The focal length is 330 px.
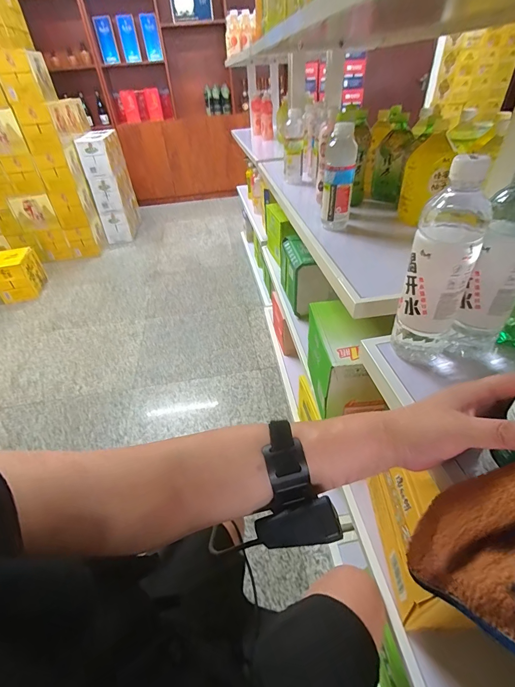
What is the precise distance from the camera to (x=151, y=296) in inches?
92.80

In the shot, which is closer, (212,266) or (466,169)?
(466,169)

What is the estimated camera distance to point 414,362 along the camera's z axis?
1.415 feet

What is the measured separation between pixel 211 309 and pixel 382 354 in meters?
1.770

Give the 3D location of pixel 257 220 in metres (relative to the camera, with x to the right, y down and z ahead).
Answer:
(-0.002, -0.792, 2.145)

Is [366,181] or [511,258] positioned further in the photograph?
[366,181]

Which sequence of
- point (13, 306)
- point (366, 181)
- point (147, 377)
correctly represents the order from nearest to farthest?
point (366, 181)
point (147, 377)
point (13, 306)

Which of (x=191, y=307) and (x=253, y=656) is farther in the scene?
(x=191, y=307)

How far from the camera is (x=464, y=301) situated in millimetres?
379

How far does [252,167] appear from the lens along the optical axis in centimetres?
223.1

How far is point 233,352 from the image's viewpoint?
1.779m

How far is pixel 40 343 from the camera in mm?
1975

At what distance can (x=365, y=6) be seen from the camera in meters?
1.171

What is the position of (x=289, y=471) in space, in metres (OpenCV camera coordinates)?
(0.028, 0.113, 0.294)

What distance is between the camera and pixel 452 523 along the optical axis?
0.897ft

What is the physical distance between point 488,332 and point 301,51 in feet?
4.470

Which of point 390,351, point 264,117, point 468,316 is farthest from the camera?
point 264,117

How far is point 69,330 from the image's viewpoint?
203.7 cm

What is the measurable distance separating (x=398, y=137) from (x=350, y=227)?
32.8 cm

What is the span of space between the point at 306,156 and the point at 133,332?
134.1 centimetres

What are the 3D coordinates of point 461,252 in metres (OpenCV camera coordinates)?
(0.198, -0.088, 0.324)

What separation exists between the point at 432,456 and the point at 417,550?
0.094 meters

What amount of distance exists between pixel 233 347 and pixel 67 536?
1596mm
